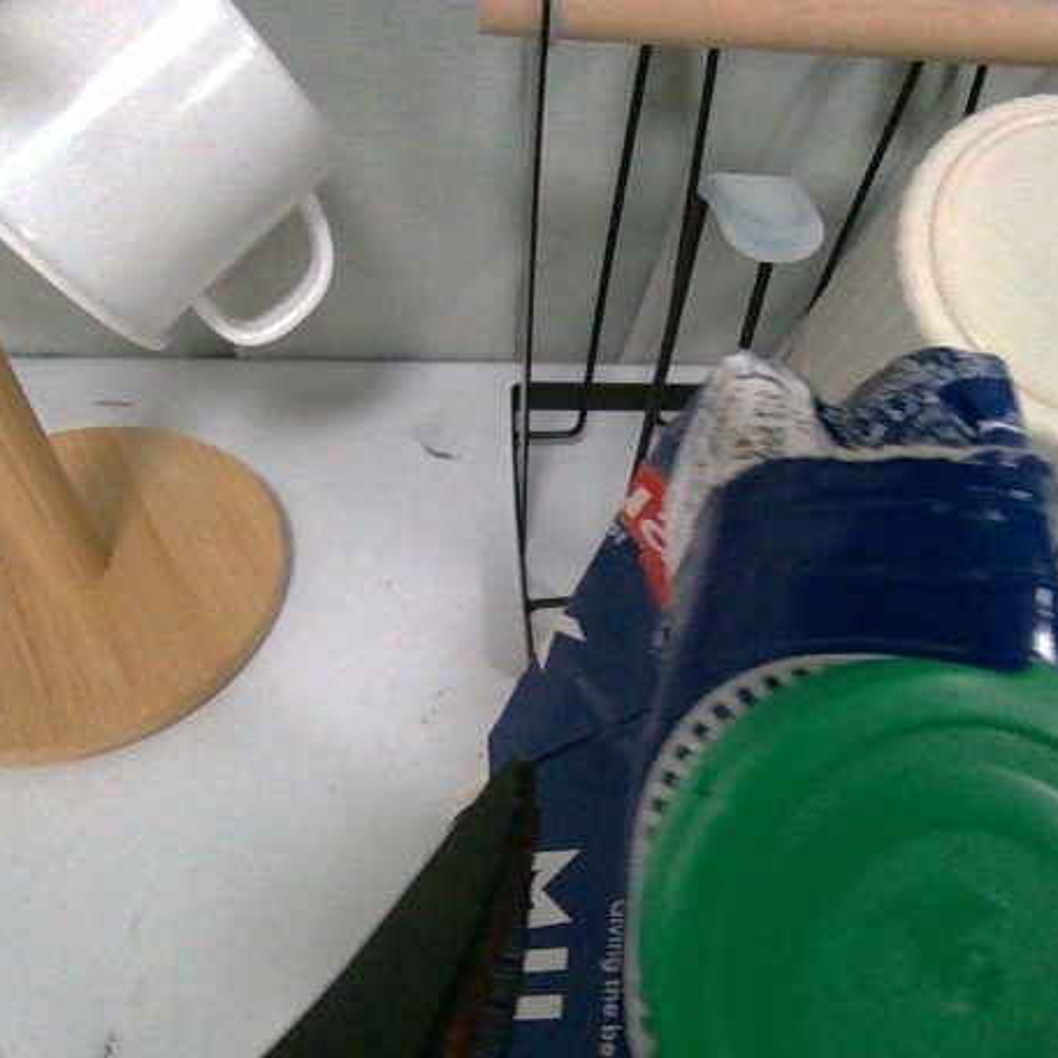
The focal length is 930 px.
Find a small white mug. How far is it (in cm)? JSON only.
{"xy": [112, 140], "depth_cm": 17.9}
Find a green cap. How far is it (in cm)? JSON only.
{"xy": [936, 908], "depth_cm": 5.4}
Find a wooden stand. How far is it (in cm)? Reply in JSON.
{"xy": [56, 583], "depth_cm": 26.5}
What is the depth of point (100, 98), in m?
0.176
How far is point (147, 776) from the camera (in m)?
0.253
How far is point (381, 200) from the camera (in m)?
0.288
